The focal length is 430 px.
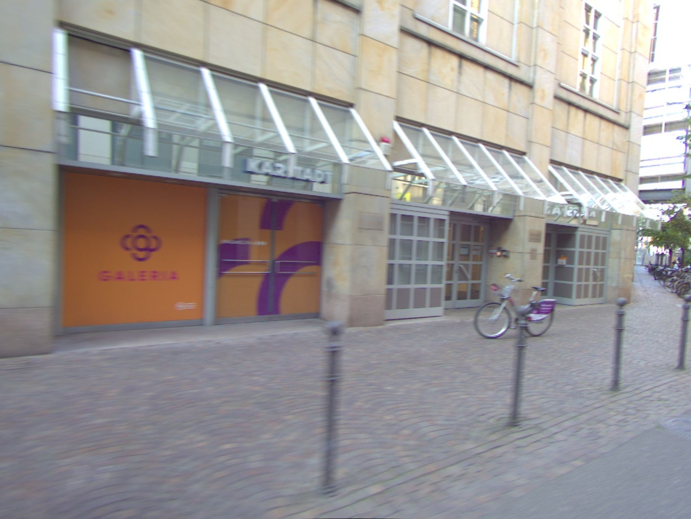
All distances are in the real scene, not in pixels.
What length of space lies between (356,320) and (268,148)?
11.6ft

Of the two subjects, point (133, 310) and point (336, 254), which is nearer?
point (133, 310)

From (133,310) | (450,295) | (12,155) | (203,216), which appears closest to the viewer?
(12,155)

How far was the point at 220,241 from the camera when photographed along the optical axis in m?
7.47

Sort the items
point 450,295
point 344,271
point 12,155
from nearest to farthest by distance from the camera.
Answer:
point 12,155 → point 344,271 → point 450,295

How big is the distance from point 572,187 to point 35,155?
12533mm

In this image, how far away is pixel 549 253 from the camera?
13304 mm

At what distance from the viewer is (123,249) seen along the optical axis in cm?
665

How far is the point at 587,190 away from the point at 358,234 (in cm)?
879

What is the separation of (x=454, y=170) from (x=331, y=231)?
2.55 m

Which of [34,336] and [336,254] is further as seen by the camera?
[336,254]

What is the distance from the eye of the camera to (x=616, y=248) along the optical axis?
13539mm

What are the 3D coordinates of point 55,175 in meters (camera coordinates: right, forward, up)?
(-4.05, 6.06, 1.13)

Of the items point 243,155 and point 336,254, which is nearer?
point 243,155

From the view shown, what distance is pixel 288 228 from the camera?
323 inches

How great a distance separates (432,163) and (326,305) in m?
3.33

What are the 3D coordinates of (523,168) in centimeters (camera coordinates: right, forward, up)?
(446, 1053, 219)

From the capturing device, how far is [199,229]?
7238mm

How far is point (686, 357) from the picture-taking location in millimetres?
6576

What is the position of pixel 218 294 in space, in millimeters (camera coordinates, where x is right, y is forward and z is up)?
(-2224, 7518, -585)

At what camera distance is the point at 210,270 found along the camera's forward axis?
7331 mm

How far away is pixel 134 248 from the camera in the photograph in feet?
22.1

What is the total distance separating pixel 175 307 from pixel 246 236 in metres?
1.66
